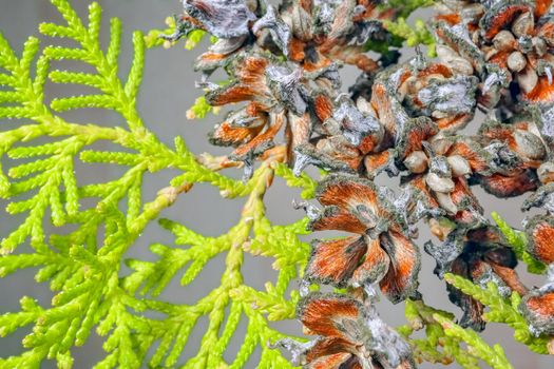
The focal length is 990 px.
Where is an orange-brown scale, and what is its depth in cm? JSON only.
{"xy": [399, 267], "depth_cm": 16.4}
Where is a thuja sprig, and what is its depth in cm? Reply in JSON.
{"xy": [519, 245], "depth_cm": 18.5}
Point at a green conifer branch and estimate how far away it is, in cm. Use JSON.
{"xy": [501, 311], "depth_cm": 17.4}
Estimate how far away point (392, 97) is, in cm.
17.4
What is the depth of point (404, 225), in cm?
16.3
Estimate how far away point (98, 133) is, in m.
0.23
